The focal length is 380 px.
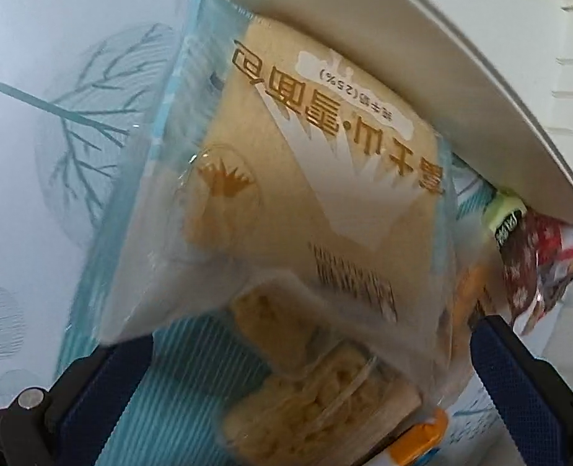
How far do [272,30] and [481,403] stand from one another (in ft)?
1.369

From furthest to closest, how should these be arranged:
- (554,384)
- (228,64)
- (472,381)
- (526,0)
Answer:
(472,381), (526,0), (228,64), (554,384)

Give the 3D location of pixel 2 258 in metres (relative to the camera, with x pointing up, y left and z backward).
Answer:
(-0.014, 0.135, -0.144)

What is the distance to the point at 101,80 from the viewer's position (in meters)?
0.147

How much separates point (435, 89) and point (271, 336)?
0.461 feet

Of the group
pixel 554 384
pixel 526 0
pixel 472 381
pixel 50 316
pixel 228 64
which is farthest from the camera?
pixel 472 381

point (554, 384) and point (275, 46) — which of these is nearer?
point (554, 384)

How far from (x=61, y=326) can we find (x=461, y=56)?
0.692 ft

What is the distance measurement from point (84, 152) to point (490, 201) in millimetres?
256

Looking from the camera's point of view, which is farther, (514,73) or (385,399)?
(514,73)

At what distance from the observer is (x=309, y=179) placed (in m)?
0.141

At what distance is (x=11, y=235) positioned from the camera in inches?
5.67

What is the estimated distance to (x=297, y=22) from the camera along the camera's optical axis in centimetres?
14.9

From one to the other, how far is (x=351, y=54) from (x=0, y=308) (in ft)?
0.681

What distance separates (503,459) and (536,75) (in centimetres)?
42.5

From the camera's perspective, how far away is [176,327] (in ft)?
0.623

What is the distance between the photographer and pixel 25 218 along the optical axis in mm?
146

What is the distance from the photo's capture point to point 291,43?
14.4cm

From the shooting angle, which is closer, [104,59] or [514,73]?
[104,59]

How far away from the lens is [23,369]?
158 mm

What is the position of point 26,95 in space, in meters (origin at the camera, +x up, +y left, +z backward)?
(0.058, 0.117, -0.133)

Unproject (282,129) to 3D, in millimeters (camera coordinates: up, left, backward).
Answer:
(38, 2, -137)

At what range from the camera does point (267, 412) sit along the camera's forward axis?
0.193m
